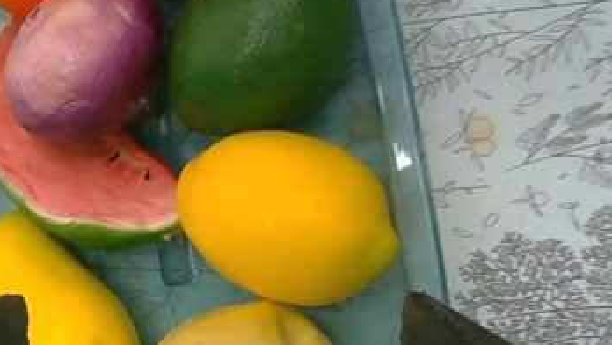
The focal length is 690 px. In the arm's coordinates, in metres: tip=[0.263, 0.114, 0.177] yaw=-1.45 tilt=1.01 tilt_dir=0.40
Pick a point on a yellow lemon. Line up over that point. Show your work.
Yellow lemon: at (280, 208)
Spot straight below the gripper: (346, 295)
Error right in the picture: about -0.017 m
Error up in the picture: about 0.031 m
Picture right, in the arm's axes = (cos(yaw), sin(yaw)) = (cos(-1.45), sin(-1.45)) = (0.121, -0.993)
Picture up, in the arm's axes = (-sin(yaw), cos(yaw)) = (0.993, 0.121)
Move = error right * picture right + error up * picture up = -0.017 * (0.121, -0.993) + 0.031 * (0.993, 0.121) = (0.029, 0.021) m
New position = tip + move = (0.263, 0.114) + (0.029, 0.021) = (0.292, 0.135) m
Distance to move = sqrt(0.029^2 + 0.021^2) = 0.036 m
Already lined up (within 0.02 m)? 0.036 >= 0.02, so no
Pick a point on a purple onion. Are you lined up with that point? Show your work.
Purple onion: at (85, 53)
Spot straight below the gripper: (346, 295)
Error right in the picture: about -0.090 m
Error up in the picture: about 0.092 m
Picture right, in the arm's axes = (cos(yaw), sin(yaw)) = (cos(-1.45), sin(-1.45)) = (0.121, -0.993)
Picture up, in the arm's axes = (-sin(yaw), cos(yaw)) = (0.993, 0.121)
Move = error right * picture right + error up * picture up = -0.090 * (0.121, -0.993) + 0.092 * (0.993, 0.121) = (0.080, 0.101) m
New position = tip + move = (0.263, 0.114) + (0.080, 0.101) = (0.343, 0.215) m
Distance to move = sqrt(0.080^2 + 0.101^2) = 0.129 m
Lined up (within 0.02 m)? 0.129 >= 0.02, so no
